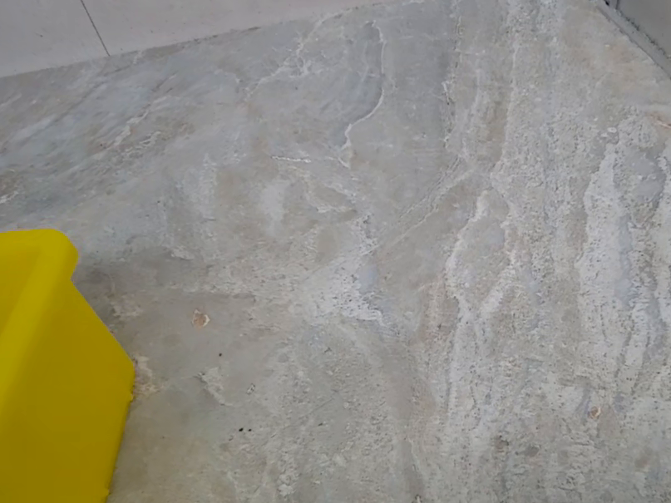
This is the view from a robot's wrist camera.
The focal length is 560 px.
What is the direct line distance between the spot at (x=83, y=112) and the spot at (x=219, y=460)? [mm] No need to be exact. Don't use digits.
three hundred fifteen millimetres
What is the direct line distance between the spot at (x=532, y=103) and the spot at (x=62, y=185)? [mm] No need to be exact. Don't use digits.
three hundred ten millimetres
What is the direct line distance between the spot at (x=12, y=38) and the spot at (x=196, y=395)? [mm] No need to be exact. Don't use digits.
three hundred seventy millimetres
